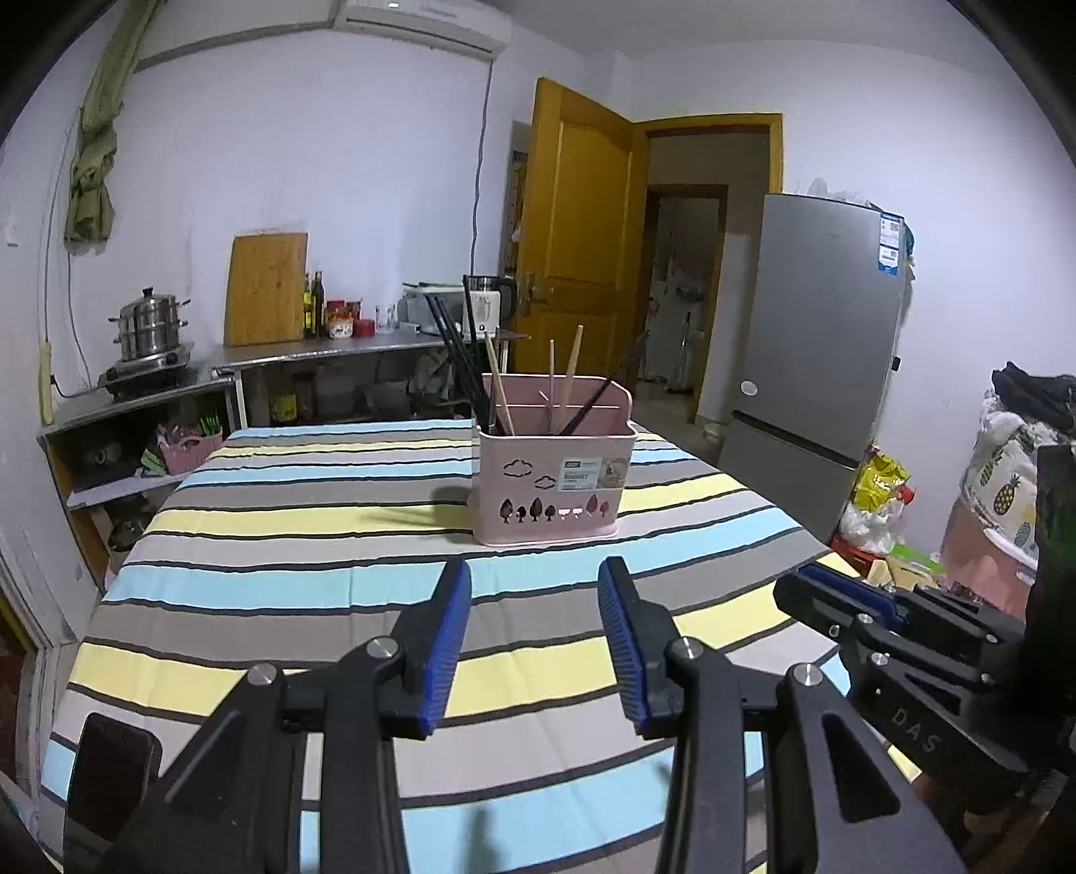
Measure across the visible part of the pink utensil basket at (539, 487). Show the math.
Actual span ≈ 14.2 cm
Edge pixels: (474, 456), (627, 468)
Apparent span = √((627 - 474)² + (468 - 456)²) = 153 px
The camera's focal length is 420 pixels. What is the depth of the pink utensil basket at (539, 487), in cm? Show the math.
Depth = focal length · actual span / apparent span = 420 · 14.2 / 153 = 39.0 cm
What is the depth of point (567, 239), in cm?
168.1
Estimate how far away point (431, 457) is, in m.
0.531
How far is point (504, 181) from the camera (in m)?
1.715
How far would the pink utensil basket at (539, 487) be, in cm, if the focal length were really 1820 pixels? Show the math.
Depth = focal length · actual span / apparent span = 1820 · 14.2 / 153 = 168.9 cm
